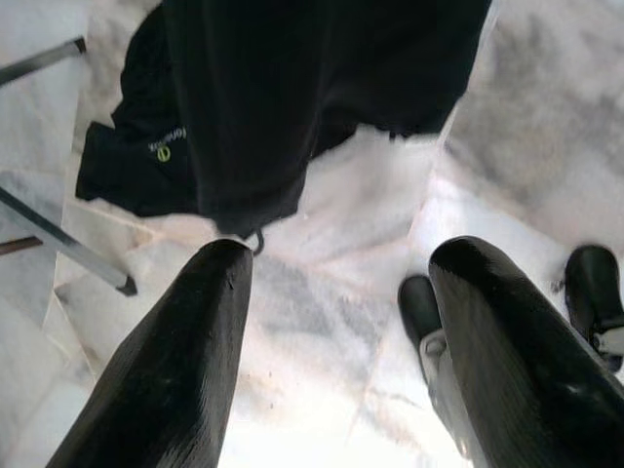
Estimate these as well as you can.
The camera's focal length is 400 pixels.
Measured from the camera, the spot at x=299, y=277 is 63.9 cm away.
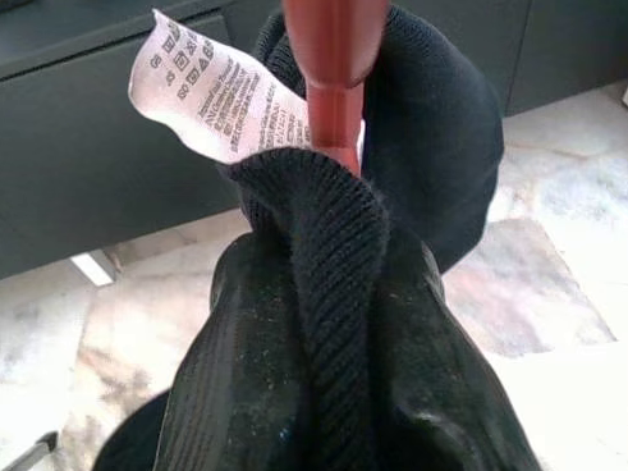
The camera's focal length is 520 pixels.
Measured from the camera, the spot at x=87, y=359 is 88.6 cm away.
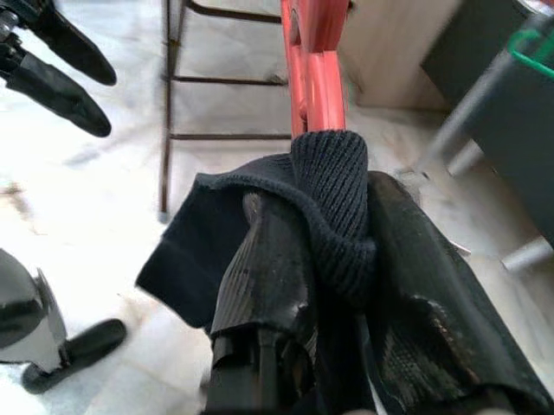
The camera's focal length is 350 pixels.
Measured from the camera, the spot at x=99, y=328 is 70.9 cm away.
